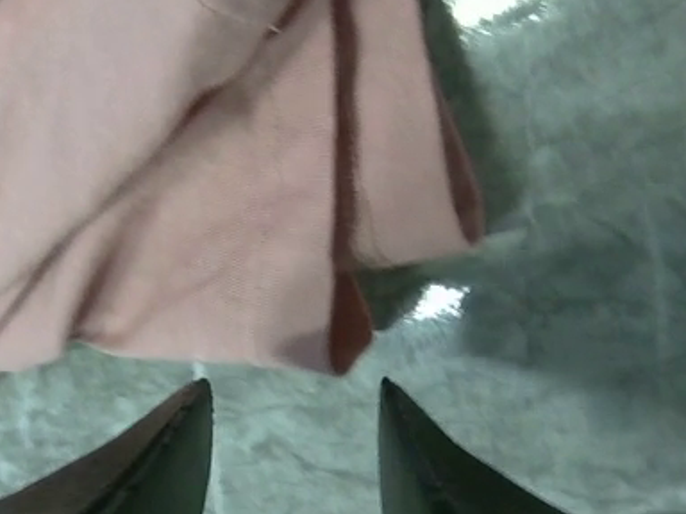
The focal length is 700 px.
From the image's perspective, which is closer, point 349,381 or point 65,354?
point 349,381

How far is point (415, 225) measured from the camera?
14.1 centimetres

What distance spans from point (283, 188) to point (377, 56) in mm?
36

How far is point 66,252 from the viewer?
19.1 cm

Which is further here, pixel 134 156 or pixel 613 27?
pixel 134 156

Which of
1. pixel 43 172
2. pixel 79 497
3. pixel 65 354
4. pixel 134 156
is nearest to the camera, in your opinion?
pixel 79 497

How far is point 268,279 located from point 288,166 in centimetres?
2.6

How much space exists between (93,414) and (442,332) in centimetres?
15.6

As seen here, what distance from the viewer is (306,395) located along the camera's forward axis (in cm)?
18.8

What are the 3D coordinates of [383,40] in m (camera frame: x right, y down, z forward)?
(0.007, -0.040, 0.134)

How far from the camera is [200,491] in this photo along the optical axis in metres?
0.13

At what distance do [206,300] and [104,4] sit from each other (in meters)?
0.07

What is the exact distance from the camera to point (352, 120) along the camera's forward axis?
0.461 ft

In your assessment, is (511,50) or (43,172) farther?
(43,172)

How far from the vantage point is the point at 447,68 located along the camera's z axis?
0.440 feet

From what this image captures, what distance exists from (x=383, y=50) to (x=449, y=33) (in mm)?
12

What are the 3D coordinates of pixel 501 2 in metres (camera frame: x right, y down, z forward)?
(0.027, -0.044, 0.125)

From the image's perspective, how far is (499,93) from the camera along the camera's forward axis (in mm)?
131

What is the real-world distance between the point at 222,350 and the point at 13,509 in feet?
0.31

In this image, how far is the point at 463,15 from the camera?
0.13 meters

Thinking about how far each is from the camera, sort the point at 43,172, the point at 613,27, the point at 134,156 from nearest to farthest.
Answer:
the point at 613,27 → the point at 134,156 → the point at 43,172

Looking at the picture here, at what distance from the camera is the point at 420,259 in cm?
14.4

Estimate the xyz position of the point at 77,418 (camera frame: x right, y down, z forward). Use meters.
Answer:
(-0.102, 0.062, 0.262)
